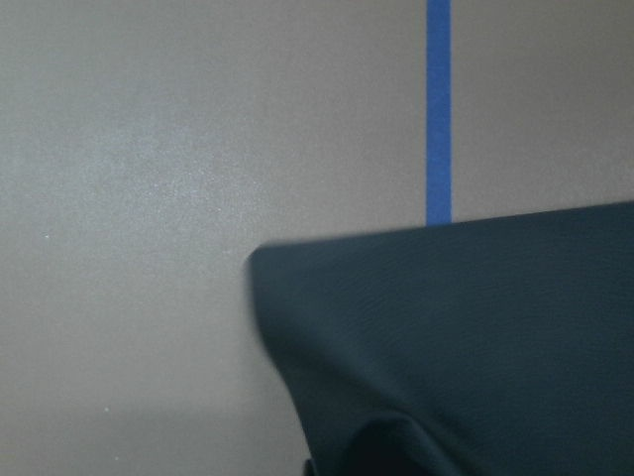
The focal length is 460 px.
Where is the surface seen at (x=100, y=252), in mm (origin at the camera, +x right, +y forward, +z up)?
(-99, 208, -7)

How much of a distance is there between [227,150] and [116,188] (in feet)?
0.178

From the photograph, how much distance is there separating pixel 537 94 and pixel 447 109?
0.124ft

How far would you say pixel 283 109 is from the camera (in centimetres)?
21.1

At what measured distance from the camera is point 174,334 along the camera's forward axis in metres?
0.202

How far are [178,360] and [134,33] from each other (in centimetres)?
15.8

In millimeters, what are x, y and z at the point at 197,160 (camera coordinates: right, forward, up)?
(-55, 212, 35)

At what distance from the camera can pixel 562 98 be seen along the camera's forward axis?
0.194 m

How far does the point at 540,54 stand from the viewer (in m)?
0.198

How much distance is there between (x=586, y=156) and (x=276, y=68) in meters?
0.140

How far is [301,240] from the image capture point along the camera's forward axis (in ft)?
0.665

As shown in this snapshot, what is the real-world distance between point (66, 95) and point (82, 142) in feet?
0.085

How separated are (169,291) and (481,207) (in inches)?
5.53

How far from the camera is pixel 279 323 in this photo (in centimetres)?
19.5

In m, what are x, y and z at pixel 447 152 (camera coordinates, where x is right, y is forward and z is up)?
(0.057, 0.199, 0.037)

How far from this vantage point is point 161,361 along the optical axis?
0.659 feet

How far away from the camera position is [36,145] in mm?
218

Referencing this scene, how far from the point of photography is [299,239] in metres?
0.203
